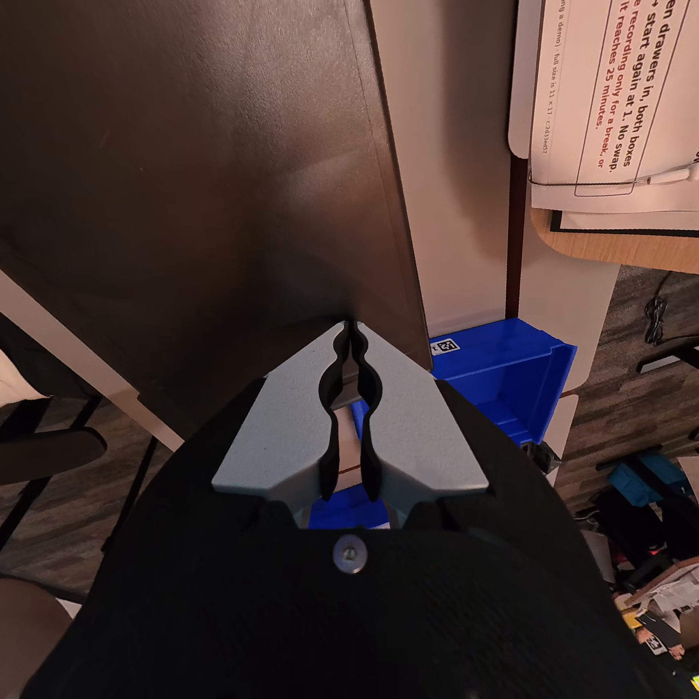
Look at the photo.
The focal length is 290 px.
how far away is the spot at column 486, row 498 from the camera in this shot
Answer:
Maybe 2.4 in.
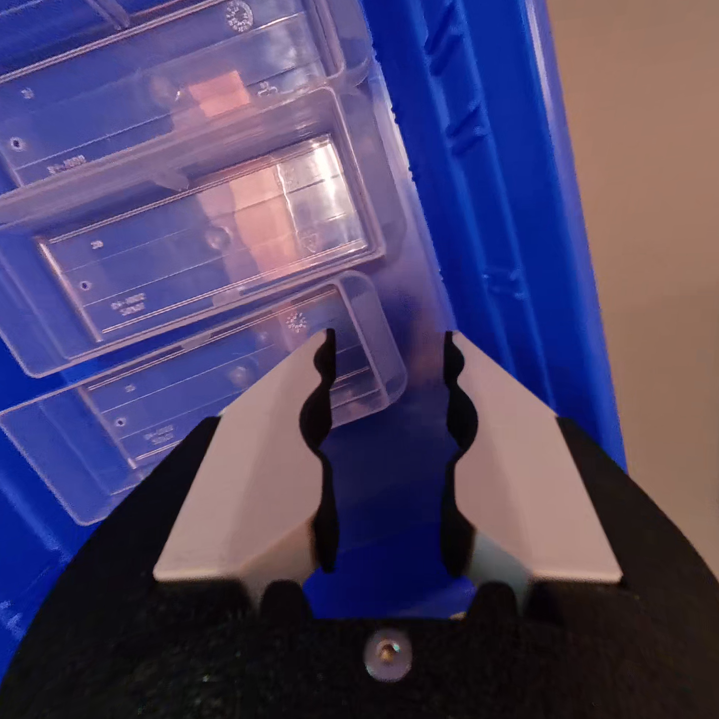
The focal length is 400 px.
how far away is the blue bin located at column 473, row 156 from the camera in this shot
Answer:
Maybe 4.7 in.
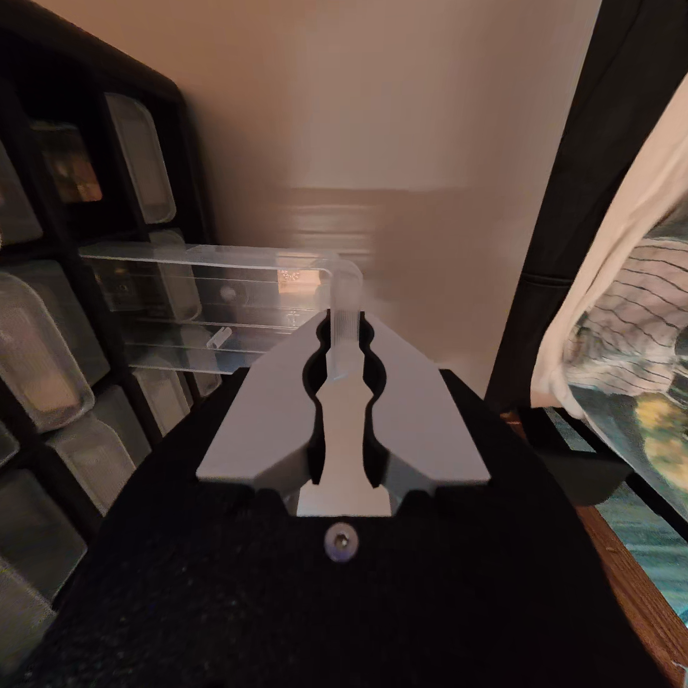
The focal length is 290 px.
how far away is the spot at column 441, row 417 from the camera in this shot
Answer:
Maybe 3.1 in.
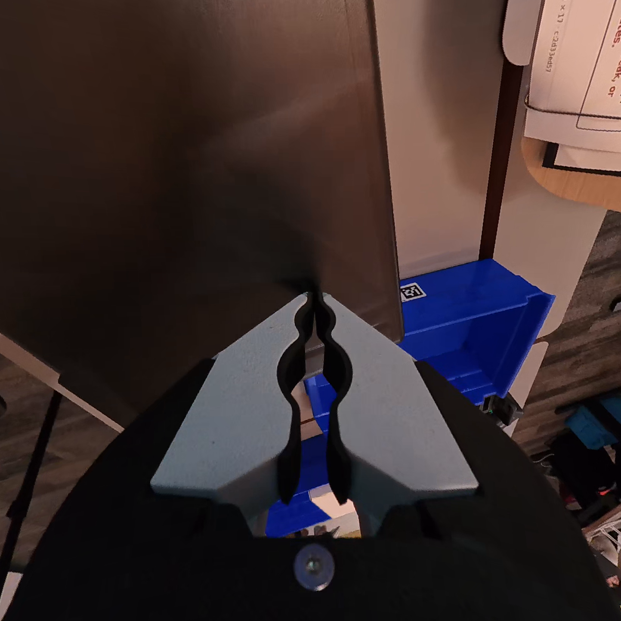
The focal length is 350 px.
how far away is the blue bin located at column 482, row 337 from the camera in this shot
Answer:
Maybe 20.8 in.
